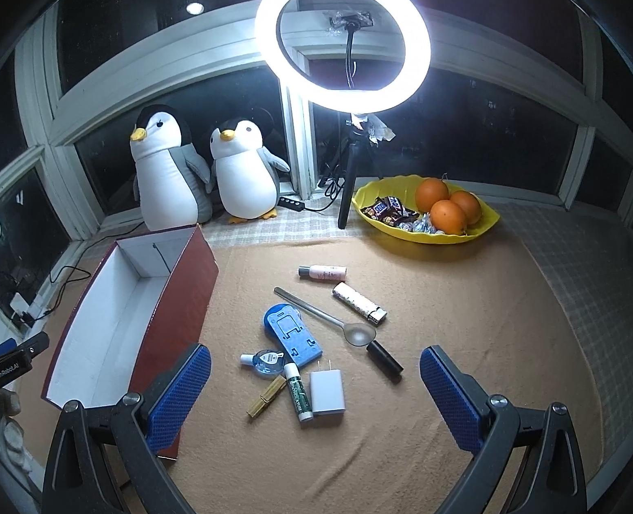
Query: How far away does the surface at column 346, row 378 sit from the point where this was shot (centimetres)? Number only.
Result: 26.7
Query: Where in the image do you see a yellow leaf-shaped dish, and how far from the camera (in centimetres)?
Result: column 486, row 219, 42.6 centimeters
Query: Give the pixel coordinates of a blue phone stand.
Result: column 291, row 335
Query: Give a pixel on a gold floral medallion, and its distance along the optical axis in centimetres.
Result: Gold floral medallion not visible
